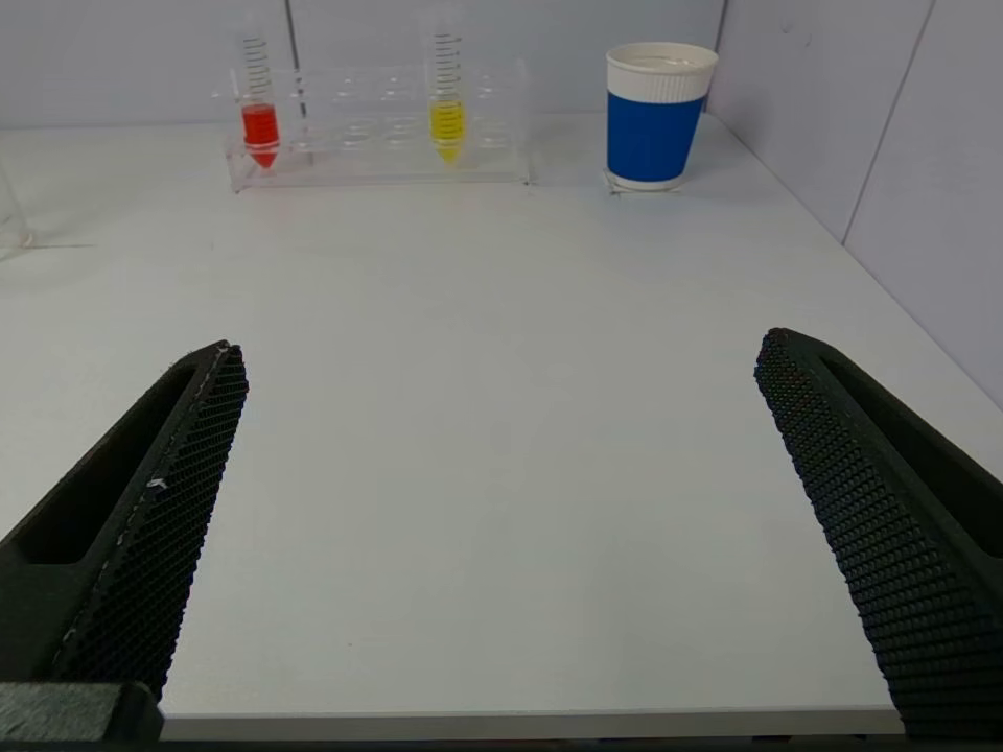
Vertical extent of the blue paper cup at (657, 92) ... 92 millimetres
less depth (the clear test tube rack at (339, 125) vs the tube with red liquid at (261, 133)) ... The tube with red liquid
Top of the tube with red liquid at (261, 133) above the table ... 111 millimetres
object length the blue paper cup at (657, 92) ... 109 millimetres
